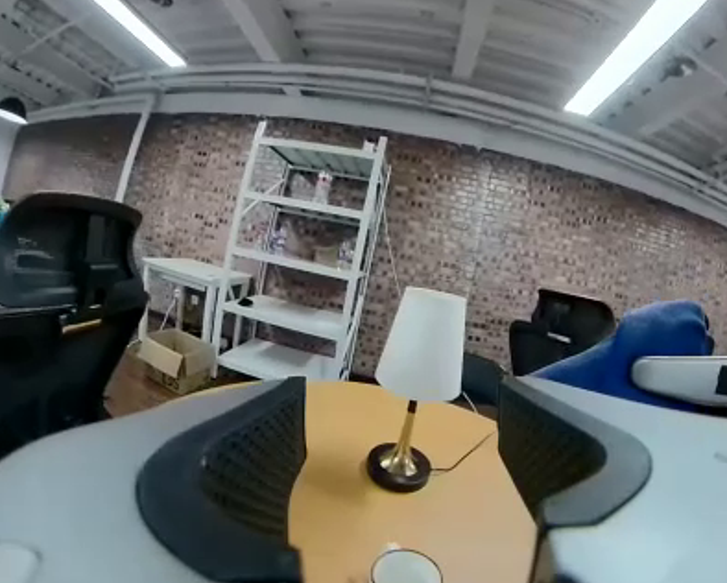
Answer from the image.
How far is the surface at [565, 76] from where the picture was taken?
1.5 m
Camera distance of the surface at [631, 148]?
1.5 m
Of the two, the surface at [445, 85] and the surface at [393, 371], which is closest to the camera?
the surface at [393, 371]
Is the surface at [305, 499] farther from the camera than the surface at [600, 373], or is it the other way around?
the surface at [305, 499]
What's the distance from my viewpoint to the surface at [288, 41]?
1.8 m
